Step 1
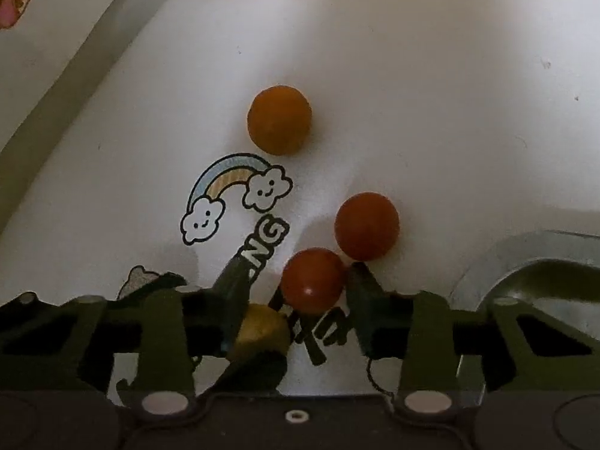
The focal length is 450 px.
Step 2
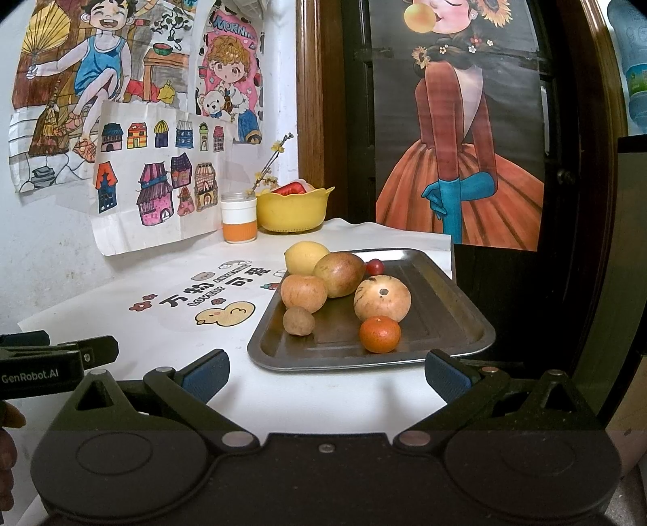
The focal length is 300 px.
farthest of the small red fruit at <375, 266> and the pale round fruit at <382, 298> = small red fruit
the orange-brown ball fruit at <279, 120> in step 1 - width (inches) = 1.1
